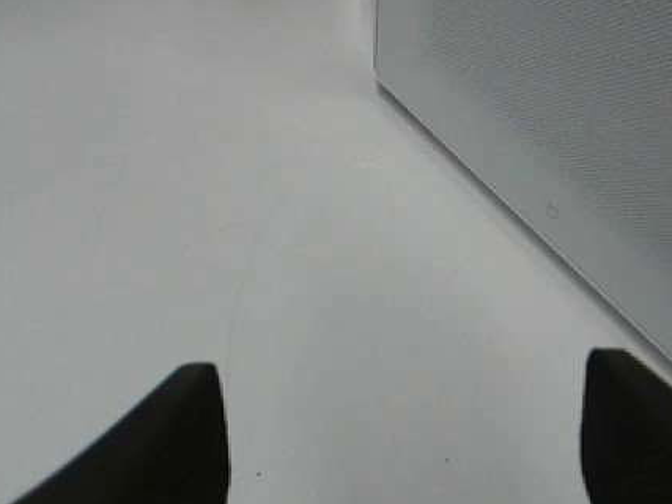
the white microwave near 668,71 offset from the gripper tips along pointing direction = 19.8 cm
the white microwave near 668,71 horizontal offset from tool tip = right by 10.4 cm
